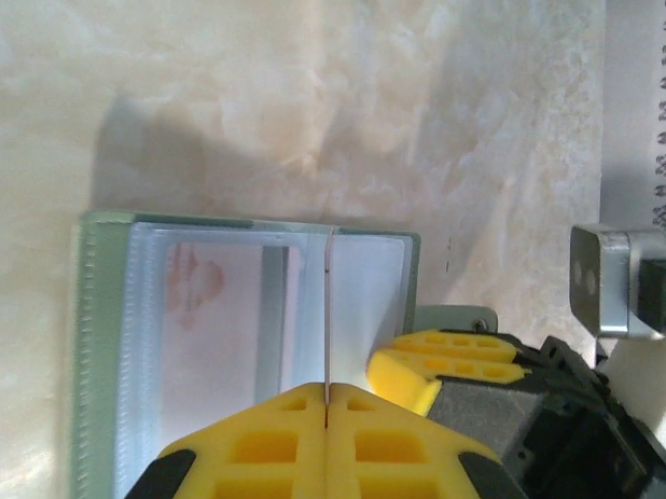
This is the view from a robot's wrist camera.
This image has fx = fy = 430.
(1) What's the z-distance of point (23, 182) from the camera?
1) 190 mm
2) 106 mm
3) 340 mm
4) 611 mm
Solution: 2
(2) distance from camera to point (178, 354)?
1) 51 mm
2) 83 mm
3) 136 mm
Solution: 3
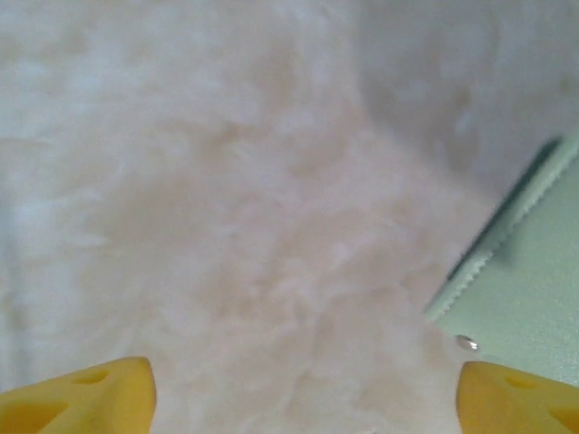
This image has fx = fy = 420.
(3) What's the z-distance of point (275, 421) from the camera?
1) 86 mm
2) 296 mm
3) 160 mm
4) 550 mm
Solution: 3
(4) distance from camera to point (146, 56)?
1) 545 mm
2) 249 mm
Solution: 2
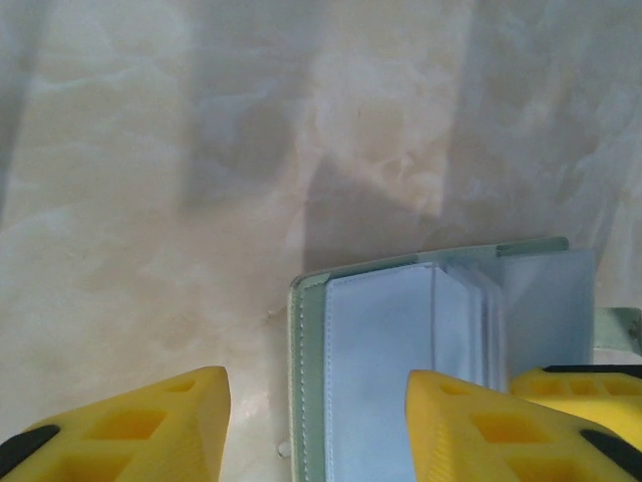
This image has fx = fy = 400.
(5) What's the z-distance of point (370, 195) from the camera?
1) 140 mm
2) 70 mm
Solution: 1
(6) distance from camera to point (469, 310)?
1) 360 mm
2) 144 mm
3) 227 mm
Solution: 2
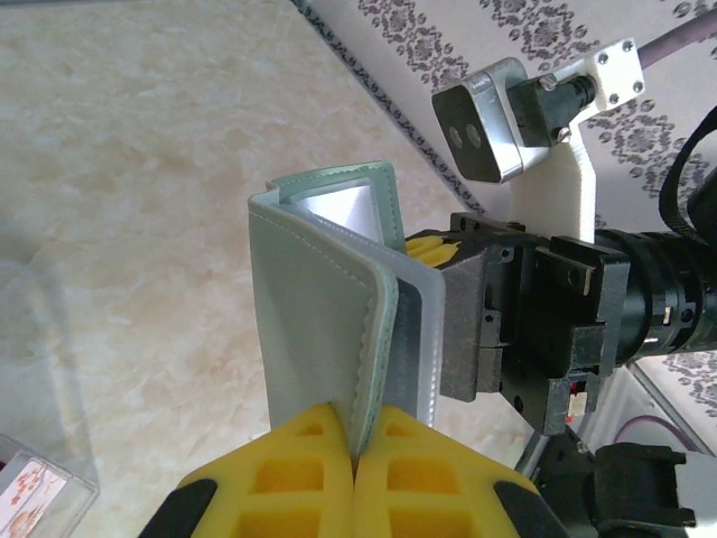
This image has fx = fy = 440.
(7) What's the z-distance of point (433, 77) from the camera?
1) 157 mm
2) 672 mm
3) 325 mm
4) 1393 mm
Solution: 2
(8) distance from camera to point (110, 45)?
1) 481 mm
2) 1565 mm
3) 267 mm
4) 868 mm
Solution: 1
